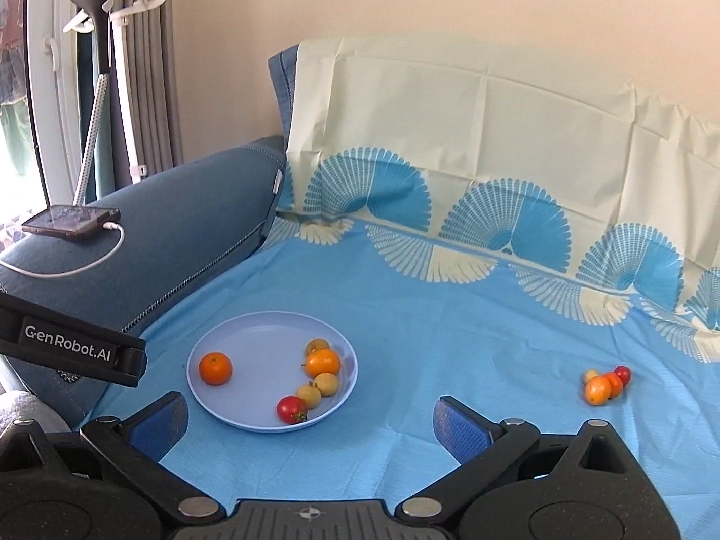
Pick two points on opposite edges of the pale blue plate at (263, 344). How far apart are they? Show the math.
True span ≈ 19.0 cm
Edge pixels: (186, 371), (356, 371)
Apparent span = 356 − 186 = 170 px
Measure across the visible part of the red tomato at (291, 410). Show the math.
True span ≈ 3.1 cm
Edge pixels: (276, 410), (307, 410)
Apparent span = 307 − 276 = 31 px
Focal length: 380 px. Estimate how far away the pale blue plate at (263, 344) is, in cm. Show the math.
Distance = focal length × true span / apparent span = 380 × 19.0 / 170 = 42.5 cm
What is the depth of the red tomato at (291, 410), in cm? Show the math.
Distance = focal length × true span / apparent span = 380 × 3.1 / 31 = 38.0 cm
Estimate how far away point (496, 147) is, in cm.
58.9
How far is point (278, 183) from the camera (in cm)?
74.2
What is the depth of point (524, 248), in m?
0.635
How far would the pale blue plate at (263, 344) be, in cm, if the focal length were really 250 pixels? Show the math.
Distance = focal length × true span / apparent span = 250 × 19.0 / 170 = 27.9 cm
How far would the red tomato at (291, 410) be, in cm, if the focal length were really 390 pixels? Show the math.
Distance = focal length × true span / apparent span = 390 × 3.1 / 31 = 39.0 cm
